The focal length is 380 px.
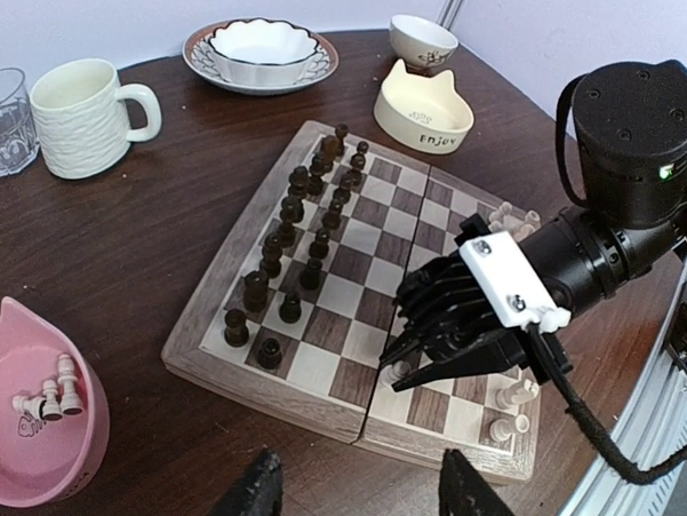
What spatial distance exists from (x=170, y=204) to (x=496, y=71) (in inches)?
26.76

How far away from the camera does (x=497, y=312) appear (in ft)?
0.42

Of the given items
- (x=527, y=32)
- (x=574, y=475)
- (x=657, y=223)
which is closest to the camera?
(x=657, y=223)

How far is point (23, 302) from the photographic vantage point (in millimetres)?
244

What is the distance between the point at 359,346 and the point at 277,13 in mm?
548

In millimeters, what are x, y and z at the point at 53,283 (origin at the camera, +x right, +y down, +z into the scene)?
(-244, 19, 261)

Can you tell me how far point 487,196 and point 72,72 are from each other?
1.514ft

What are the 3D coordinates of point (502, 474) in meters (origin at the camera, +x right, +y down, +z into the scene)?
(0.116, 0.159, 0.236)

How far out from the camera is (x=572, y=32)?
57.0cm

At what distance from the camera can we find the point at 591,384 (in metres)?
0.33

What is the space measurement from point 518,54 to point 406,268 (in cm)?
66.3

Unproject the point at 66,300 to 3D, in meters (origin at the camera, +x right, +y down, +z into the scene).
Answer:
(-0.225, 0.032, 0.257)

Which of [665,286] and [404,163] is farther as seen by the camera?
[665,286]

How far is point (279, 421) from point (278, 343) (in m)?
0.07

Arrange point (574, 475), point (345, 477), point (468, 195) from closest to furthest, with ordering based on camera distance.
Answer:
point (345, 477), point (574, 475), point (468, 195)

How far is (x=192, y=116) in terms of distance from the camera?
0.40 m

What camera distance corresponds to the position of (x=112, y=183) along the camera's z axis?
328 millimetres

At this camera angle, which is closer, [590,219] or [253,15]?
[590,219]

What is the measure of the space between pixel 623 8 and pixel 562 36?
0.14 metres

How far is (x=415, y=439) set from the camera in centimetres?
24.0

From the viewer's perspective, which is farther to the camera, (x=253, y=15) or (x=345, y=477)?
(x=253, y=15)

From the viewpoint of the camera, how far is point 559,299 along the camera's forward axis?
17.7cm

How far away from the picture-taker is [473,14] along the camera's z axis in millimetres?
726
